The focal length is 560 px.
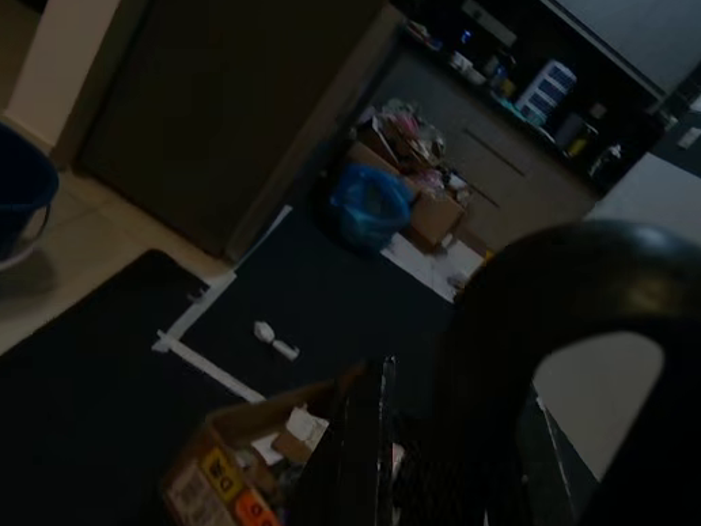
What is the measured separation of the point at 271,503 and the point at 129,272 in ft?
2.200

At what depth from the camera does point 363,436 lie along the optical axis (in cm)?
8.0

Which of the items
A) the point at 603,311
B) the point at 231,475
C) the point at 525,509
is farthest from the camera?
the point at 231,475

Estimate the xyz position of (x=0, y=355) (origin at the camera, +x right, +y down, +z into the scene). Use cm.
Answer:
(-60.5, 16.0, 98.5)

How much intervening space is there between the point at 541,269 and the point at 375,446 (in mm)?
46

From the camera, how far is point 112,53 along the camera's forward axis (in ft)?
4.459

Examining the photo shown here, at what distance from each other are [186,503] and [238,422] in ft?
0.492

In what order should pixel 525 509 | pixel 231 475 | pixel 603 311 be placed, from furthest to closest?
pixel 231 475, pixel 525 509, pixel 603 311

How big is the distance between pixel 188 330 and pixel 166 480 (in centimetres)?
42.5

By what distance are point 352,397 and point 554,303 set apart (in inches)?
2.25

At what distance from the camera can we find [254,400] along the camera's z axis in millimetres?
1265

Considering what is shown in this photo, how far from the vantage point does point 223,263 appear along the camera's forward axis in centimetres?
162.2

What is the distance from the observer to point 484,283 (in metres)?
0.045

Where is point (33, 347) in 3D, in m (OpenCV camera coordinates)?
(-0.576, 0.154, 1.032)

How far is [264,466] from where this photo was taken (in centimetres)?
101.5

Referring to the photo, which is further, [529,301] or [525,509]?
[525,509]

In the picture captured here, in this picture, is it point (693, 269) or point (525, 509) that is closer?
point (693, 269)

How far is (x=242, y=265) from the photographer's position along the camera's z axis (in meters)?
1.672

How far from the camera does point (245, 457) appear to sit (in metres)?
1.016

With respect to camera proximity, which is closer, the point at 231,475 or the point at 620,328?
the point at 620,328

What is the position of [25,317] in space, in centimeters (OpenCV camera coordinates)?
(-61.7, 10.3, 107.9)

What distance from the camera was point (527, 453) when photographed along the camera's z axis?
0.078 meters
